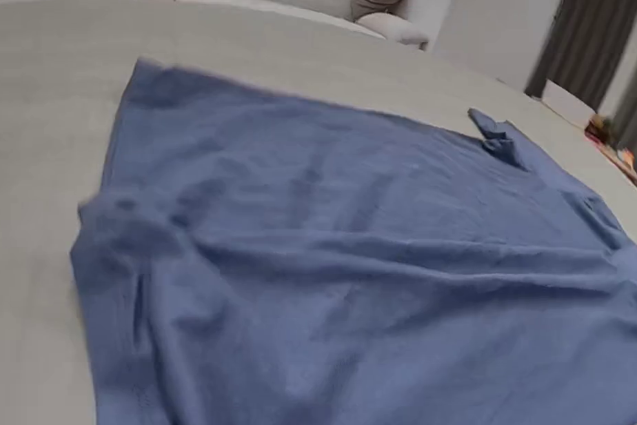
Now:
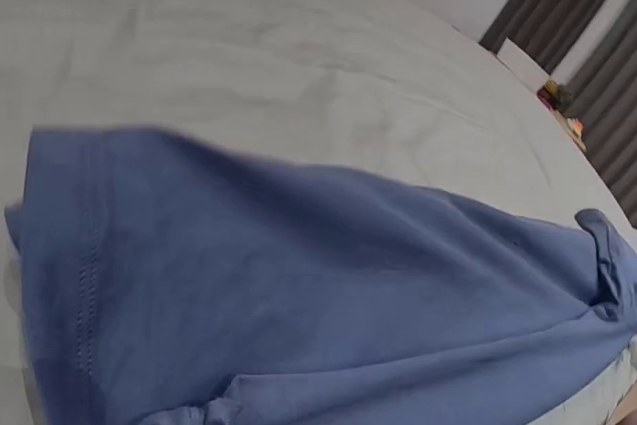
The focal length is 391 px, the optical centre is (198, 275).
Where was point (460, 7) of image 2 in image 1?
[500, 59]
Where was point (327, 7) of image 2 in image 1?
[349, 79]
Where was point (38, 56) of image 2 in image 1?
[98, 141]
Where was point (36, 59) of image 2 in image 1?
[96, 143]
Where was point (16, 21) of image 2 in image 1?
[81, 114]
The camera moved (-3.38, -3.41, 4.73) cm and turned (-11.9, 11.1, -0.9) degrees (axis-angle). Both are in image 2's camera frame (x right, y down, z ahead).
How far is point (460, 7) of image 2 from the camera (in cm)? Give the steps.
In image 1: (500, 59)
Lens distortion: too large to triangulate
Estimated depth: about 153.1 cm
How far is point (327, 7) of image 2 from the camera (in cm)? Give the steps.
In image 1: (349, 79)
Lens distortion: too large to triangulate
Estimated depth: about 39.0 cm
